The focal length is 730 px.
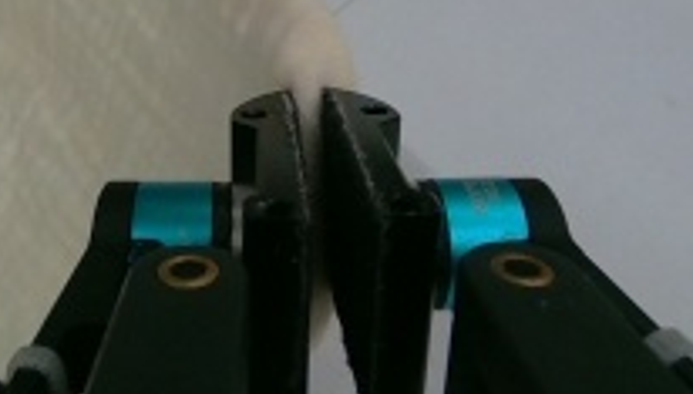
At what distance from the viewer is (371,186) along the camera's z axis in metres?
0.085

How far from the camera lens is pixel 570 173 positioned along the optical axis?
0.193 m

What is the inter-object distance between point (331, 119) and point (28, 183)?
0.116m

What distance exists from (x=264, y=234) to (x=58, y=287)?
117 millimetres

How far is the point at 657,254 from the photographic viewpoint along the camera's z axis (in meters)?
0.183

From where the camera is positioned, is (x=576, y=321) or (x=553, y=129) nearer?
(x=576, y=321)

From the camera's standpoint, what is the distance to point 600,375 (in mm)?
62

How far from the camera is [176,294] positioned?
66 millimetres

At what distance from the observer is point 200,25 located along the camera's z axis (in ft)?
0.538

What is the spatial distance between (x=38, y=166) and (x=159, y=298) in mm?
142

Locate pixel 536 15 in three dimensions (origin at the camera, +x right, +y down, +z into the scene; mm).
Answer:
(54, -52, 216)

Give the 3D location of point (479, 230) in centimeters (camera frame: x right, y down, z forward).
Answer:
(1.4, 0.3, 8.3)

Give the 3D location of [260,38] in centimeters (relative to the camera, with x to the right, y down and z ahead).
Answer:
(-1.8, -3.3, 14.9)

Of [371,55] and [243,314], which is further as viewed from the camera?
[371,55]

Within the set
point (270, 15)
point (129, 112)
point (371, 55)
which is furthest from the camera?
point (371, 55)

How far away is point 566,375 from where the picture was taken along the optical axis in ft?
0.201

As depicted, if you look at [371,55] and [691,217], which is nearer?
[691,217]

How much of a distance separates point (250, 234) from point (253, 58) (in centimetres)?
8.1

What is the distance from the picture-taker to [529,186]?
0.088 metres

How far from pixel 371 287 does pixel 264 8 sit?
0.083 m

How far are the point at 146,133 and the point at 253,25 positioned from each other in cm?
4.6

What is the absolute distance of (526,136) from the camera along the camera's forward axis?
0.198 metres

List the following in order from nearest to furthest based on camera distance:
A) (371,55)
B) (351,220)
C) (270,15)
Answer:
(351,220) → (270,15) → (371,55)
